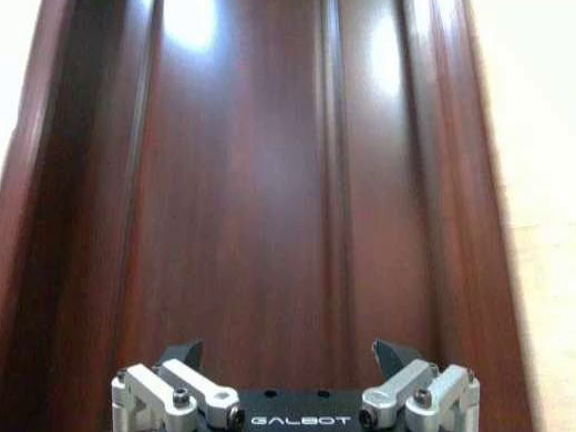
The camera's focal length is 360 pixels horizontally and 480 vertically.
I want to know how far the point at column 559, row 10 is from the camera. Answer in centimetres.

37.4 cm.

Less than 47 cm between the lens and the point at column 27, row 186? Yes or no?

Yes.

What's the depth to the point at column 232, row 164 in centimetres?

42.0 cm.

